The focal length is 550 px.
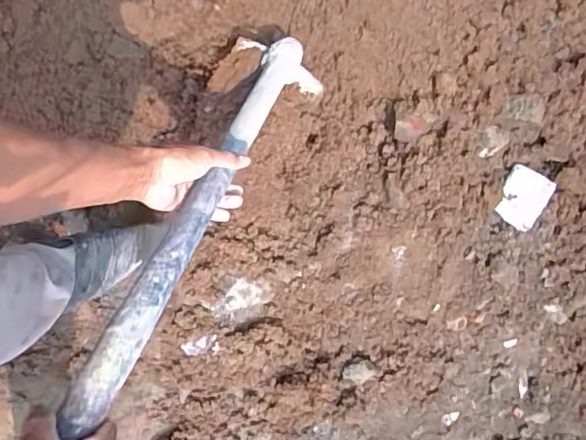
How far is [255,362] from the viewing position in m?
1.178

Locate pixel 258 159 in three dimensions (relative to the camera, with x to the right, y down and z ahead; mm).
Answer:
(-59, -104, 950)

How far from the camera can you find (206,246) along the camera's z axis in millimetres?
1156

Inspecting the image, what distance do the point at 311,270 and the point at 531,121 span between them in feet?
1.727

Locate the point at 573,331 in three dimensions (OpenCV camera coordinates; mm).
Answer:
(622, 247, 1228)

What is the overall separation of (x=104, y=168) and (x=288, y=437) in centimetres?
90.5

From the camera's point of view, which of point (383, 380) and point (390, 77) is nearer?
point (390, 77)

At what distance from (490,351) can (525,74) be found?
1.947 ft

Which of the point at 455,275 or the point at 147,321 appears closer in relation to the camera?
the point at 147,321

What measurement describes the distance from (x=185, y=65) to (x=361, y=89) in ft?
1.188

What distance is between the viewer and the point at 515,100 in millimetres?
1071

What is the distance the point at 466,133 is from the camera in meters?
1.079

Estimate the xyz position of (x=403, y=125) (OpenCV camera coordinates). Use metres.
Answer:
(0.224, -0.190, 1.116)

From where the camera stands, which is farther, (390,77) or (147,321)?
(390,77)

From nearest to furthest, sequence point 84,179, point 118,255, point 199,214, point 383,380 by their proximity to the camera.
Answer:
point 84,179 < point 199,214 < point 118,255 < point 383,380

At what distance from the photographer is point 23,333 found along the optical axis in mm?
699

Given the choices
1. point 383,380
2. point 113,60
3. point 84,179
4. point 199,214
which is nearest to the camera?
point 84,179

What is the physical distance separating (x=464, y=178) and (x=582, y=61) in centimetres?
31.4

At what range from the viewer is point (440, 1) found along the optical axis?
1.071 m

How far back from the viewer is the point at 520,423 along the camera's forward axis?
1273mm

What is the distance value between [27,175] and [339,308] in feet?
2.866

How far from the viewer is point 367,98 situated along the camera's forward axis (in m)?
1.161

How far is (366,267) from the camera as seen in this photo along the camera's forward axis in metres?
1.184
